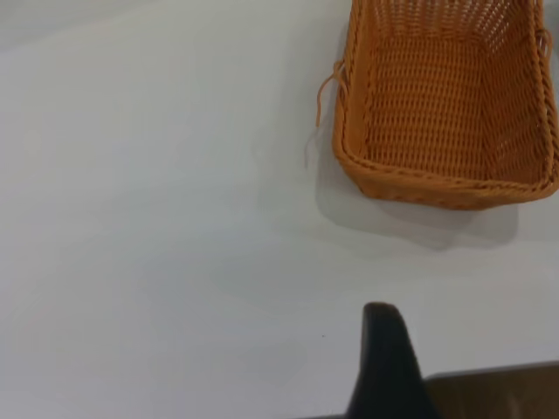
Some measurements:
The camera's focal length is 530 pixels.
Operator: camera to the spot at pixel (476, 135) longer than camera to the spot at pixel (213, 323)?
Robot: yes
Operator: Who is nearer to the camera, the spot at pixel (450, 234) or the spot at pixel (13, 92)?
Robot: the spot at pixel (450, 234)
Operator: Estimate the camera's range to the spot at pixel (222, 280). Report lengths in cm. Roughly is fine.
Robot: 51 cm
Operator: Which one is closer to the lens, the spot at pixel (52, 255) or the spot at pixel (187, 85), in this image?
Robot: the spot at pixel (52, 255)
Operator: How far does the spot at pixel (222, 280) sit from the spot at pixel (52, 255), in cm? Roughly is fine.
Robot: 17 cm
Operator: how far between the spot at pixel (476, 135) and the spot at pixel (450, 234)
Report lengths in cm. Roughly is fine.
Robot: 12 cm
